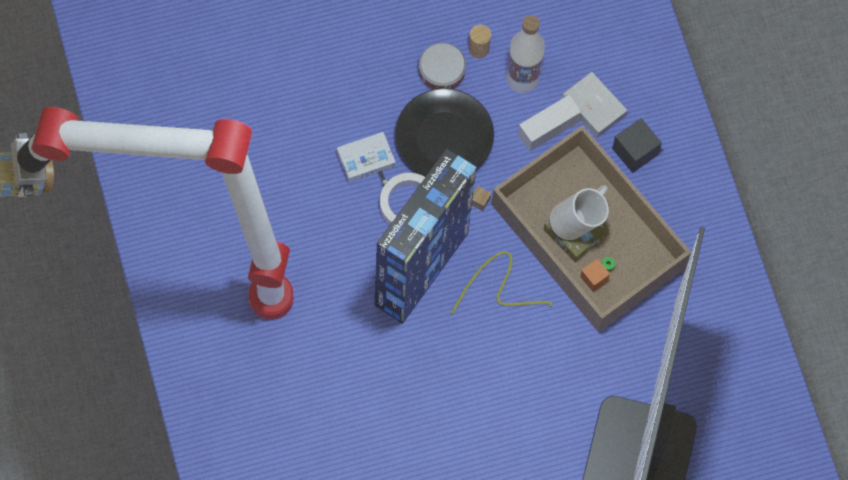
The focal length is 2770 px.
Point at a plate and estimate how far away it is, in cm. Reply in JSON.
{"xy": [444, 128], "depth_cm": 494.1}
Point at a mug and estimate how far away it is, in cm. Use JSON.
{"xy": [580, 213], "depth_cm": 485.0}
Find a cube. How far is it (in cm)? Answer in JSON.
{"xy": [480, 198], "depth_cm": 487.0}
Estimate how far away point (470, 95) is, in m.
4.944
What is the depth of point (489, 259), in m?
4.854
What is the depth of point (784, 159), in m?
5.739
